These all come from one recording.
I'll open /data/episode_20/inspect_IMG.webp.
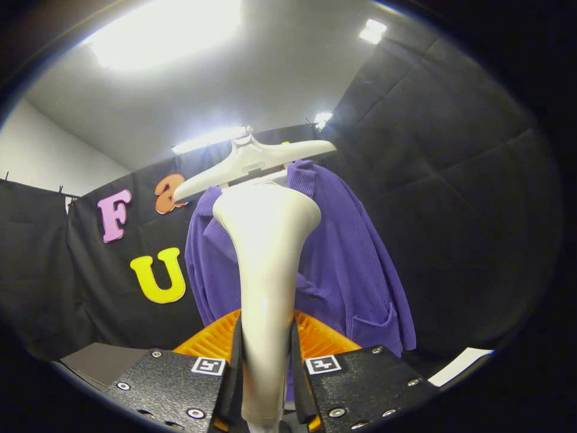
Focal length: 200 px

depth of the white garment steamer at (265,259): 11.4 cm
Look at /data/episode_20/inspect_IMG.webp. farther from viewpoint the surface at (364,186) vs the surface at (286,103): the surface at (286,103)
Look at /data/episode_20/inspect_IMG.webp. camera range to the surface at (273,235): 12.1 cm
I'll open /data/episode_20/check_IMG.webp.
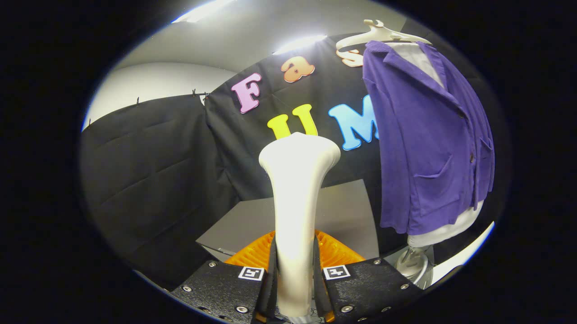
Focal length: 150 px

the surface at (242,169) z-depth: 103.3 cm
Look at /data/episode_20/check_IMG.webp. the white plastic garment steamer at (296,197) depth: 11.5 cm
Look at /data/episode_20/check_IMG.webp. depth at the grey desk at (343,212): 30.9 cm
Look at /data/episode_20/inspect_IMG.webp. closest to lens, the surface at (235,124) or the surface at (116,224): the surface at (116,224)
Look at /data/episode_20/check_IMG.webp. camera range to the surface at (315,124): 82.6 cm
